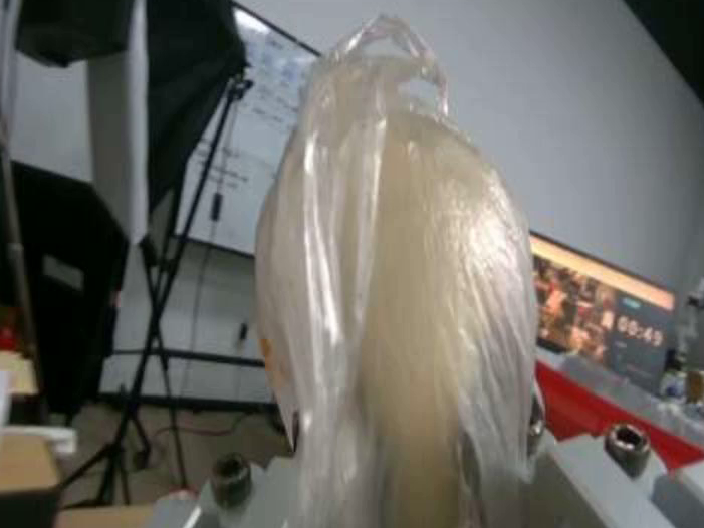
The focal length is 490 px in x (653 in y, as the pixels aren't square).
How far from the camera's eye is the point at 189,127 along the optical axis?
1.145 metres

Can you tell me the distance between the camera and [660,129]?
484.5cm

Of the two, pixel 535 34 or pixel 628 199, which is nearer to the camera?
pixel 535 34

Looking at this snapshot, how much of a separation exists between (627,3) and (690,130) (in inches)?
68.37

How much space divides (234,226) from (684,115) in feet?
16.237

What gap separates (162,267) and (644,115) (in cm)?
463.2

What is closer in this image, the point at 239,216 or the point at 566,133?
the point at 239,216

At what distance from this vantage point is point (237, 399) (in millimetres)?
2875

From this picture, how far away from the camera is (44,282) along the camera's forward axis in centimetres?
204.8

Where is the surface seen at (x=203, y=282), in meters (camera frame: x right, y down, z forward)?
(-0.800, 0.079, 2.637)

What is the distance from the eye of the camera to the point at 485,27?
3.362 metres

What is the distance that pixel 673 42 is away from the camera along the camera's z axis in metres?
4.577

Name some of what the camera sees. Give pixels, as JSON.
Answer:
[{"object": "plastic bag", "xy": [401, 324]}]

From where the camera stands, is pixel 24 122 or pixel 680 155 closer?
pixel 24 122

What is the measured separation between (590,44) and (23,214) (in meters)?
4.057

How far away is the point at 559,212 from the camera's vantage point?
13.523ft

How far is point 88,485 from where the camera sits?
172.8 centimetres

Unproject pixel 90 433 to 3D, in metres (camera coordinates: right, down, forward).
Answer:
(-1.116, 0.544, 2.070)
